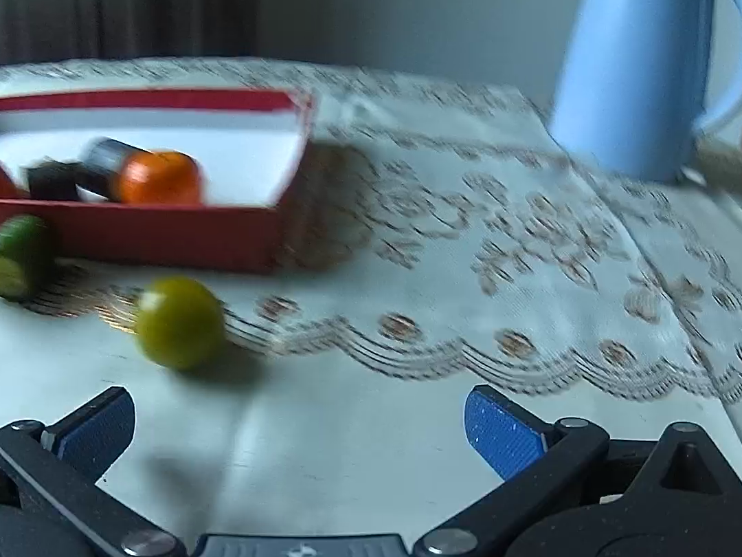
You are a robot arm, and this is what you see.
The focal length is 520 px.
**Question:** Which is further off, the green fruit seen at (181,318) or the light blue electric kettle?
**Answer:** The light blue electric kettle.

**Question:** Is the breadth of the green fruit seen at (181,318) smaller than 70 millimetres? (Y/N)
**Answer:** Y.

**Question:** What's the distance from my viewpoint to the shallow red box? No need to be exact.
**Answer:** 373 millimetres.

